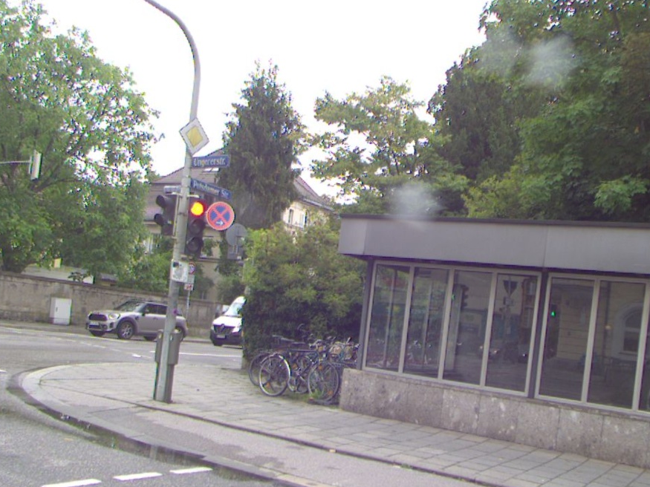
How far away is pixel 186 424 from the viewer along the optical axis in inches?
371

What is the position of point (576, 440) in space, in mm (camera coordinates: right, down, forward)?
(3453, 2580, 9640)

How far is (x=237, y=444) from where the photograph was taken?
8500 mm

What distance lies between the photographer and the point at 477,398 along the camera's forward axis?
415 inches

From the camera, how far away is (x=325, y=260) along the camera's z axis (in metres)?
17.4

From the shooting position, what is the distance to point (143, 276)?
1468 inches

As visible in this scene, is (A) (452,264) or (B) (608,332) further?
(B) (608,332)

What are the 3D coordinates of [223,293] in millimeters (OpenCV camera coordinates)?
(-6291, 3105, 46477)

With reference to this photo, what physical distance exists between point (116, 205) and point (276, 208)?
1685 cm

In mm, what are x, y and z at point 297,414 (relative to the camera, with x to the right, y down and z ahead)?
(-416, 2510, 10973)

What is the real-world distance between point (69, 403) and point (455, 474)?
5.45 meters

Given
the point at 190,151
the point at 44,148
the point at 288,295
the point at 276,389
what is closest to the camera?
the point at 190,151

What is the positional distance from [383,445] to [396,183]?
45.0 feet

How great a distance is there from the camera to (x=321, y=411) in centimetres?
1148

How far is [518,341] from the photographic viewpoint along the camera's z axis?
564 inches

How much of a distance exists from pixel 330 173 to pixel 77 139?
13.6 m

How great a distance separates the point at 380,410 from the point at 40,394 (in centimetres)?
506

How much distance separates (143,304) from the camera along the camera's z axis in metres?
30.7

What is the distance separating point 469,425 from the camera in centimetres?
1055

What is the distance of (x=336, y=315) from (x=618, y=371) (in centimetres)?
645

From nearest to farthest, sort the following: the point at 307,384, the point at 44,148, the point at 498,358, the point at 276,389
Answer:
1. the point at 307,384
2. the point at 276,389
3. the point at 498,358
4. the point at 44,148

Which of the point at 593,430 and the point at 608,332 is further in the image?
the point at 608,332

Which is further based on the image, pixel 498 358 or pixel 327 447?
pixel 498 358
